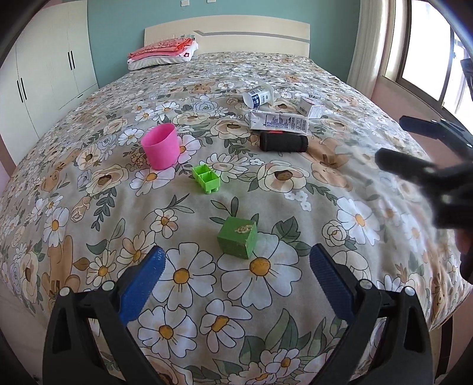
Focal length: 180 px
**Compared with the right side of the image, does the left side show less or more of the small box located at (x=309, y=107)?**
Less.

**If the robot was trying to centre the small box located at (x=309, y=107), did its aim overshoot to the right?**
No.

